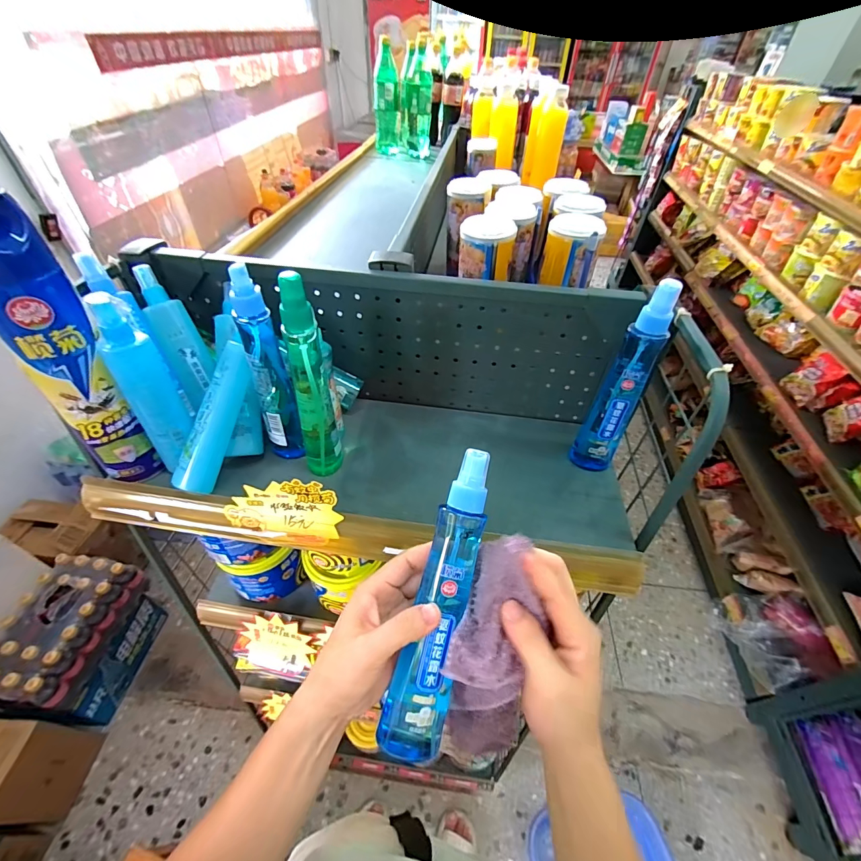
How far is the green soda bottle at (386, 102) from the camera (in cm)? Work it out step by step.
Endpoints: (386, 36), (385, 155)
Real size ≈ 34.4 cm
Size in the image = √((386 - 385)² + (155 - 36)²) = 119 px
Focal length ≈ 390 px
Depth = focal length × real size / size in the image = 390 × 34.4 / 119 = 112.7 cm
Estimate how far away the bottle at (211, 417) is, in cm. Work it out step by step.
Endpoints: (242, 346), (186, 492)
Real size ≈ 17.1 cm
Size in the image = √((242 - 186)² + (492 - 346)²) = 156 px
Depth = focal length × real size / size in the image = 390 × 17.1 / 156 = 42.8 cm
